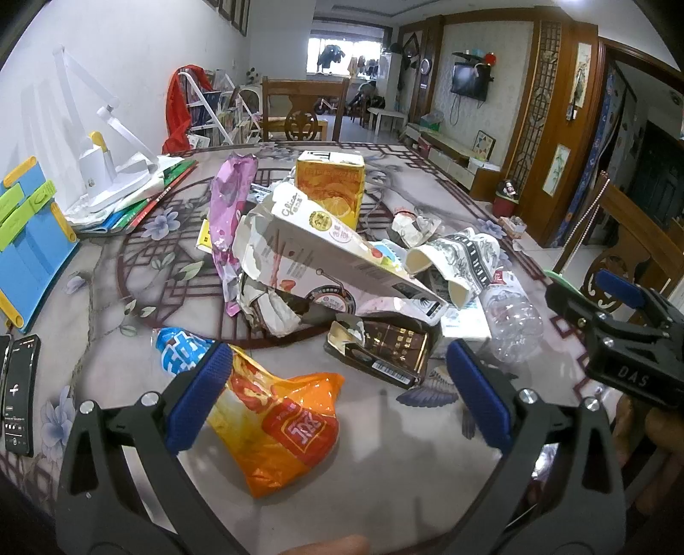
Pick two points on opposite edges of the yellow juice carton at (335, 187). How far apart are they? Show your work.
Real size ~ 6.0 cm
Endpoints: (294, 180), (363, 193)
Size in pixels = sqrt((363 - 294)**2 + (193 - 180)**2) = 70 px
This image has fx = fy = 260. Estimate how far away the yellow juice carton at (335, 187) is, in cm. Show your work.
Depth = focal length * real size / size in pixels = 260 * 6.0 / 70 = 22.3 cm
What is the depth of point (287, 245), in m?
0.179
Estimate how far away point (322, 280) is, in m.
0.195
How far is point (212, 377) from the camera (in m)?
0.088
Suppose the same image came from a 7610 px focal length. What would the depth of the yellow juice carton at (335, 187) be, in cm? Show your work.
Depth = focal length * real size / size in pixels = 7610 * 6.0 / 70 = 652.3 cm
